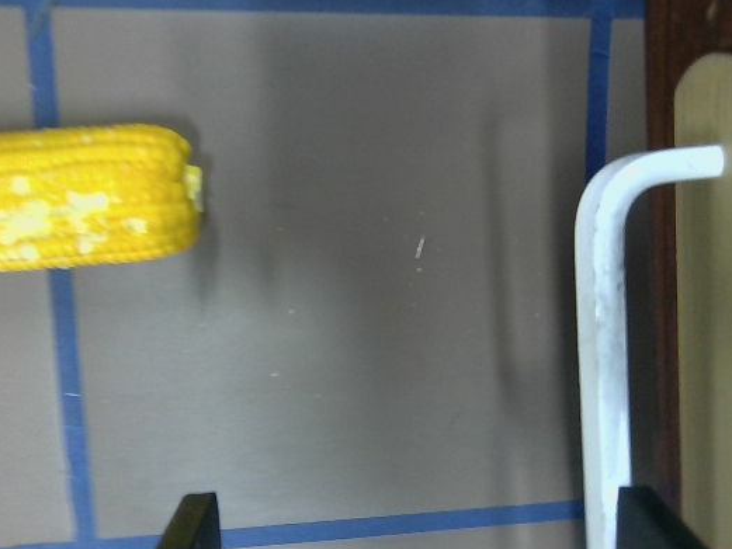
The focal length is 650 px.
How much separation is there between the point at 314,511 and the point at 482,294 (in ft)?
0.425

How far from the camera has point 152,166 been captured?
9.23 inches

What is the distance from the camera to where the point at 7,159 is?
0.228 meters

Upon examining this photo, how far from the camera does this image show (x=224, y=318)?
11.41 inches

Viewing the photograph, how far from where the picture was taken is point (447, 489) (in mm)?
316

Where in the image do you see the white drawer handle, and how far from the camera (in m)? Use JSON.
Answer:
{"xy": [604, 354], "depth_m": 0.159}

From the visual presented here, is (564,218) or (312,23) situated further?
(564,218)

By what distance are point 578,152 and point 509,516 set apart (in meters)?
0.179

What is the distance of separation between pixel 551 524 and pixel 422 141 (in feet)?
0.654

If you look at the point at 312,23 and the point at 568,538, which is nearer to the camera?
the point at 312,23

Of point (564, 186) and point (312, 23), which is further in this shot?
point (564, 186)

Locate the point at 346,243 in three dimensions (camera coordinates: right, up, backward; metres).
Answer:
(-0.009, 0.014, -0.293)

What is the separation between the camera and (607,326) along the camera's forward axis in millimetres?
157

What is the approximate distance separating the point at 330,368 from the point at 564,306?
11.5 centimetres

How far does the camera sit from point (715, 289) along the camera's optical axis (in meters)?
0.177

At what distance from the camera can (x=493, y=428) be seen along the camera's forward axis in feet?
1.032

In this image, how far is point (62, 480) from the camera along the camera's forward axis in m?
0.290

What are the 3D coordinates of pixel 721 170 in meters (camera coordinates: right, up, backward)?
(0.091, 0.027, -0.167)
